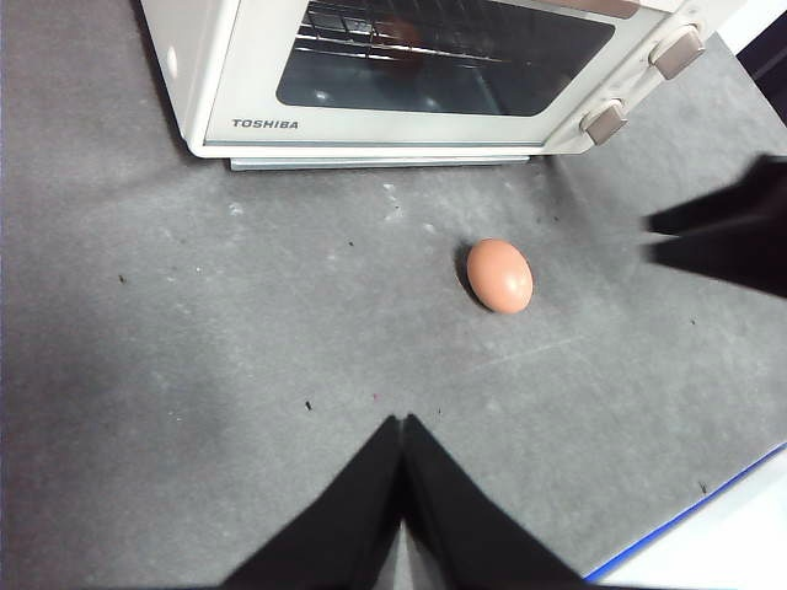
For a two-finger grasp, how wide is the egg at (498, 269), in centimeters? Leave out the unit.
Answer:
4.8
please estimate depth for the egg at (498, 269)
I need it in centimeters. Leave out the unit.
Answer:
40.8
